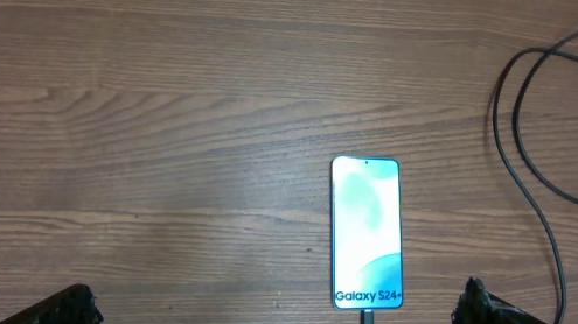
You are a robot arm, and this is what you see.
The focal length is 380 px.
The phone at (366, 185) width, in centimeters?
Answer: Somewhere near 7.5 centimeters.
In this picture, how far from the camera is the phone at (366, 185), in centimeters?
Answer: The phone at (366, 185) sits about 40.8 centimeters away.
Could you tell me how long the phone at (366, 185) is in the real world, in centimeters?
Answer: around 15.8 centimeters
